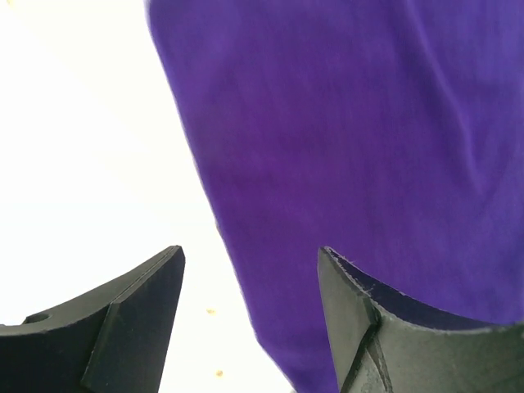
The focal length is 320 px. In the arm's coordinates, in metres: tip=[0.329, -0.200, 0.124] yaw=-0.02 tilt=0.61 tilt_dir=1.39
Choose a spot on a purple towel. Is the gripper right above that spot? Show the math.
Purple towel: pixel (354, 126)
Spot straight below the gripper: (239, 198)
Error right in the image ~ 0.091 m
Error up in the image ~ 0.057 m
Image right, in the arm's axes = (cos(yaw), sin(yaw)) = (cos(-0.02), sin(-0.02)) = (1.000, -0.020)
Image up, in the arm's axes = (-sin(yaw), cos(yaw)) = (0.020, 1.000)
Move = error right * image right + error up * image up = 0.091 * (1.000, -0.020) + 0.057 * (0.020, 1.000) = (0.092, 0.055) m
Goal = tip + move = (0.329, -0.200) + (0.092, 0.055) = (0.421, -0.145) m
Length of the move = sqrt(0.092**2 + 0.055**2) = 0.107 m
Lined up (within 0.02 m)? 0.107 >= 0.02, so no
